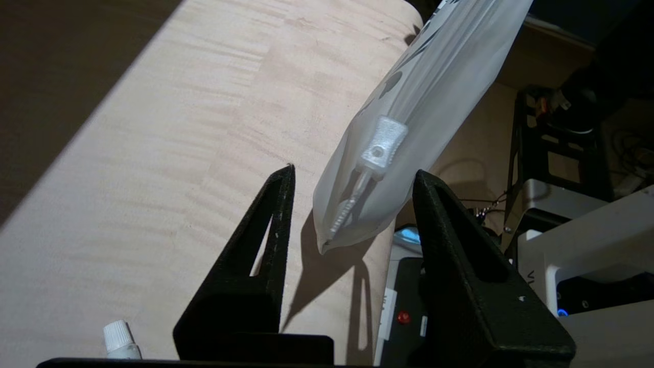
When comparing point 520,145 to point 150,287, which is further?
point 520,145

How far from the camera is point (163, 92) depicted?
22.4cm

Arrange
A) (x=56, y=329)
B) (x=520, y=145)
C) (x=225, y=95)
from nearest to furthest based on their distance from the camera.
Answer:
1. (x=56, y=329)
2. (x=225, y=95)
3. (x=520, y=145)

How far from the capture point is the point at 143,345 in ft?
0.517

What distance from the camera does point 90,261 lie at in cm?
16.8

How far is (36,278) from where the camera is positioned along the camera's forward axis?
0.160 metres

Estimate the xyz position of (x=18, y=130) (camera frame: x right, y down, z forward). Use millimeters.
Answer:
(-180, -32, 192)

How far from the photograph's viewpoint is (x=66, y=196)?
0.592 ft

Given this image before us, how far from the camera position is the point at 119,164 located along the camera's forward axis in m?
0.195

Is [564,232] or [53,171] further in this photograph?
[564,232]

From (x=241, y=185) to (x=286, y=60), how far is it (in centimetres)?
11.5

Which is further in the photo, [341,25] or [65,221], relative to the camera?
[341,25]

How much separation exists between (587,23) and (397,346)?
4.008 ft

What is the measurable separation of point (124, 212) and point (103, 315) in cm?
5.3

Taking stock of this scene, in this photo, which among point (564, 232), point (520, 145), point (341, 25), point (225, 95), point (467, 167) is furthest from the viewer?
point (467, 167)

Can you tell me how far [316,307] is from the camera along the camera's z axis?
18.5 centimetres

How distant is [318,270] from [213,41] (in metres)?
0.190

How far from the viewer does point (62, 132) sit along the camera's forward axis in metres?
0.197

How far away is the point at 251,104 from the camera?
0.235m

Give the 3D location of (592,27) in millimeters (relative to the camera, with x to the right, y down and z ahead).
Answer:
(893, -535, 1117)

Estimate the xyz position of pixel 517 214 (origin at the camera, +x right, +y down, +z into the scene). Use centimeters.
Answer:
(27.9, 4.1, 48.9)

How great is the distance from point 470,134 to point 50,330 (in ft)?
4.463

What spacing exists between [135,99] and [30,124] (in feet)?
0.189
